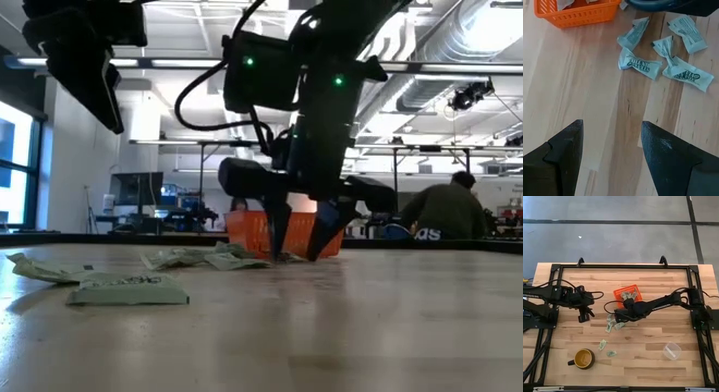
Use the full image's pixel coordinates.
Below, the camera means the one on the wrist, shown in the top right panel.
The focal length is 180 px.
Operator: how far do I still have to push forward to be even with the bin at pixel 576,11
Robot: 15.0cm
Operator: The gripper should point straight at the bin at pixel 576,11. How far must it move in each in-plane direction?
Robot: 3.9cm to the left and 8.4cm up
